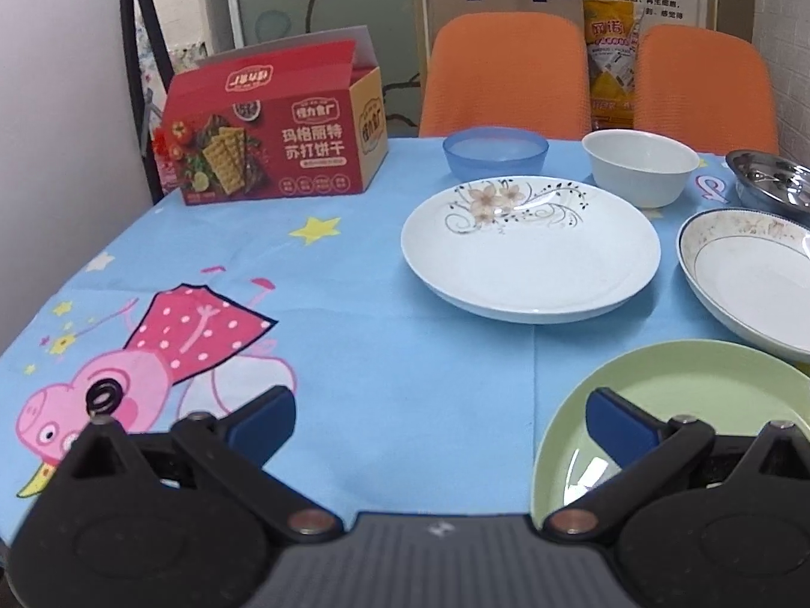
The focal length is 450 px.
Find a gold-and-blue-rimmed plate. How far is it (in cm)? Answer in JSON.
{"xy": [783, 286], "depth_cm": 27.9}
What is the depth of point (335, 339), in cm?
27.0
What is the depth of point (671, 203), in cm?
39.0
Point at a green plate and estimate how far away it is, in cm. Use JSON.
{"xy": [732, 412], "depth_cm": 19.9}
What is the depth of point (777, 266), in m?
0.294
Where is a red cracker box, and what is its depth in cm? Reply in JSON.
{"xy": [275, 136], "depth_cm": 40.7}
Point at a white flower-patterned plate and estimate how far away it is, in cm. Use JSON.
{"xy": [531, 250], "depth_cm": 33.5}
